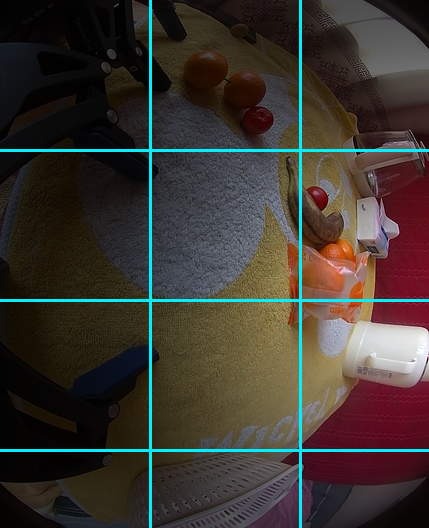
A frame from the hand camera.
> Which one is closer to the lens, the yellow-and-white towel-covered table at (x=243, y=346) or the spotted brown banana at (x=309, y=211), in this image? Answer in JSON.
{"result": "yellow-and-white towel-covered table"}
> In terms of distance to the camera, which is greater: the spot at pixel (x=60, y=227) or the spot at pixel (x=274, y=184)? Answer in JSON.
{"result": "spot at pixel (x=274, y=184)"}
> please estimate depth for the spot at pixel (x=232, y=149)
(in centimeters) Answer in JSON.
{"result_cm": 14.7}
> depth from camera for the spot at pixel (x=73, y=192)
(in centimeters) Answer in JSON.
{"result_cm": 8.3}
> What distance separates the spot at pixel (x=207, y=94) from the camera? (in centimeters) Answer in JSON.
{"result_cm": 13.4}
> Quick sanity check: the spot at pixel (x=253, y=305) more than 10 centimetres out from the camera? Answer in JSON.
{"result": true}
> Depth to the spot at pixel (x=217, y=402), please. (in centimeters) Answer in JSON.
{"result_cm": 13.4}
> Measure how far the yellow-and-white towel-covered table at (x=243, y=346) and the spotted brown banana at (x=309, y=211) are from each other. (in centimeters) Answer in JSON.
{"result_cm": 13.5}
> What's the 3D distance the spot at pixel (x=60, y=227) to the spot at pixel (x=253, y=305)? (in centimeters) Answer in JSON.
{"result_cm": 14.1}
